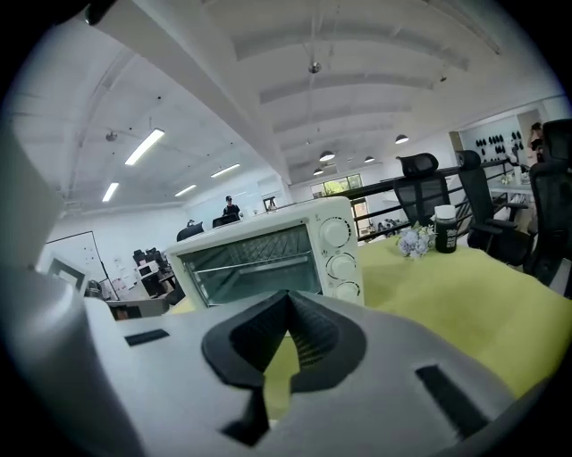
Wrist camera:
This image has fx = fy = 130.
Q: Tell me if the rack located at (246, 269) is farther away than the surface at (339, 230).
A: yep
Q: Say whether the surface at (325, 109) sits closer to the lens than the surface at (256, 302) does.
A: nope
Q: Determine whether the surface at (214, 151) is located at a distance greater than 800 centimeters from the camera.
A: nope
Q: More than 900 centimeters between the camera and the surface at (245, 189)?
A: nope
